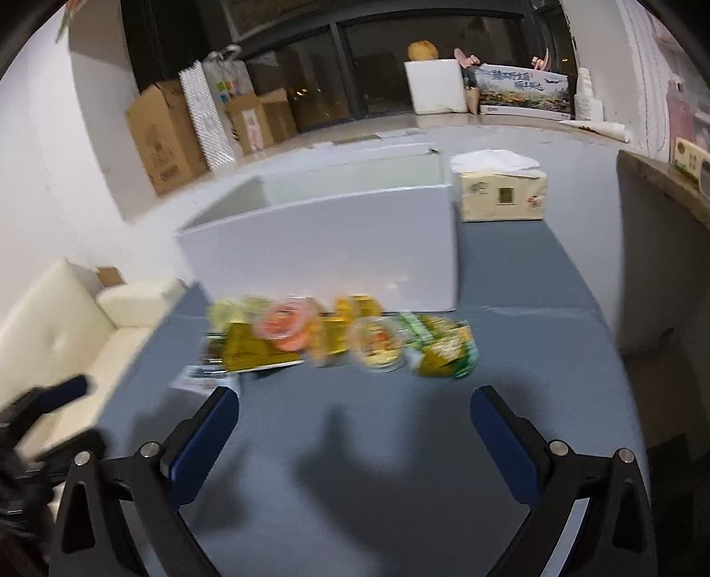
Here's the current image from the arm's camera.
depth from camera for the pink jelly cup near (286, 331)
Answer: Its depth is about 0.219 m.
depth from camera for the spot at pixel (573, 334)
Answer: Its depth is about 0.193 m.
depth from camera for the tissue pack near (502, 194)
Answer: Its depth is about 0.340 m.
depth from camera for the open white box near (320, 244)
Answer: Its depth is about 0.234 m.
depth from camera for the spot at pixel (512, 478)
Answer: Its depth is about 0.061 m.
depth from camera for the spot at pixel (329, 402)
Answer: Its depth is about 0.203 m.
